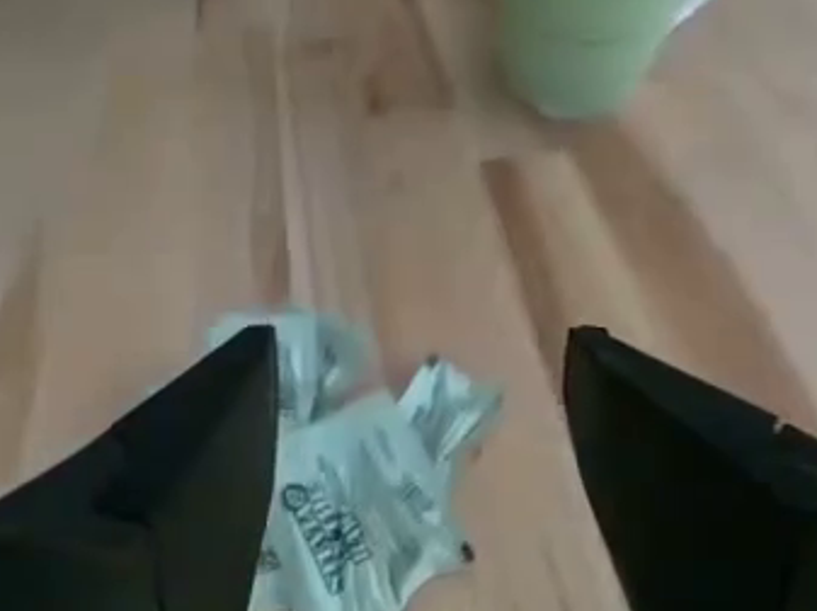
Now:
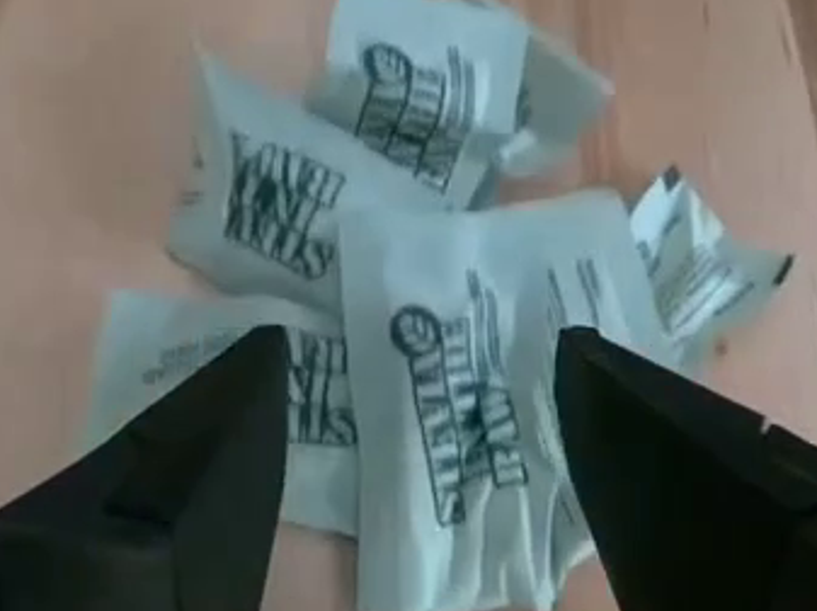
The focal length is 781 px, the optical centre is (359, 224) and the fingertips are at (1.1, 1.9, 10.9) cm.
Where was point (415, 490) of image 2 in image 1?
[313, 579]
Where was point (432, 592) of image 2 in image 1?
out of view
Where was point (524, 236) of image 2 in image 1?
[344, 427]
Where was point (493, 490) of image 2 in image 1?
[354, 567]
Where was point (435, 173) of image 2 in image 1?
[288, 408]
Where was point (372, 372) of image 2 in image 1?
[279, 525]
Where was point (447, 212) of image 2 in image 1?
[299, 427]
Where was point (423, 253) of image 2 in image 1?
[291, 454]
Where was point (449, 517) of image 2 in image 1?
[336, 589]
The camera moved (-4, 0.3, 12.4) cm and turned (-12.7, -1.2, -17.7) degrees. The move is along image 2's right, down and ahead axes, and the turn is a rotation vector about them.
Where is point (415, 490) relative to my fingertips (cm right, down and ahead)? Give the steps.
Match in image 1: (313, 579)
Lens distortion: small
Without the rotation = (313, 579) rotated by (12.7, 1.2, 17.7) degrees = (259, 363)
Parallax in x = 259 − 415 = -156 px
Pixels from centre = 259 − 359 = -100 px
Depth = (focal length × move right − pixels from centre × move ahead) / parallax = (781 × (-4) − (-100) × 12.4) / (-156) = (-3124 − (-1240)) / (-156) = -1884 / (-156) = 12.1 cm
Right of the camera = (x − centre x) × depth / focal length = (415 − 359) × 12.1 / 781 = 0.9 cm
Down from the camera = (y − centre y) × depth / focal length = (490 − 224) × 12.1 / 781 = 4.1 cm
From the fingertips = (right, down, depth) − fingertips = (0.9, 4.1, 12.1) − (1.1, 1.9, 10.9) = (-0.2, 2.2, 1.2) cm
If I closed now, would that point be between the fingertips? no
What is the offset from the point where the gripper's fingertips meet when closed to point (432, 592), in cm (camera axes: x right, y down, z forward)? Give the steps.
Match in image 1: out of view, so can't triangulate
Estimated depth ≈ 10.9 cm
Right of the camera = (x − centre x) × depth / focal length = (432 − 359) × 10.9 / 781 = 1.0 cm
Down from the camera = (y − centre y) × depth / focal length = (592 − 224) × 10.9 / 781 = 5.1 cm
From the fingertips = (right, down, depth) − fingertips = (1.0, 5.1, 10.9) − (1.1, 1.9, 10.9) = (-0.1, 3.2, 0.0) cm
If I closed now, would that point be between the fingertips? no
